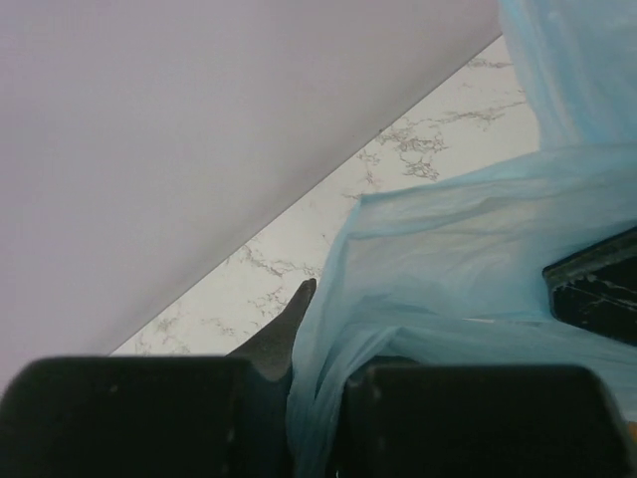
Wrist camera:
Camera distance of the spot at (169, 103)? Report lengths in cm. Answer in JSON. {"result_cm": 44.7}
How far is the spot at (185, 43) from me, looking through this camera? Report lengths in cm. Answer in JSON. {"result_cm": 42.0}
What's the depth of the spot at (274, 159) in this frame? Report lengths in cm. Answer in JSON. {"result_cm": 54.5}
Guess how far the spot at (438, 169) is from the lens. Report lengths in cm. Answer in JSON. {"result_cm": 47.8}
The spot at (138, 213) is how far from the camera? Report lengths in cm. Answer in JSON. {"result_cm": 50.6}
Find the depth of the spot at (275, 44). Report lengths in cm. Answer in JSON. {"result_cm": 45.8}
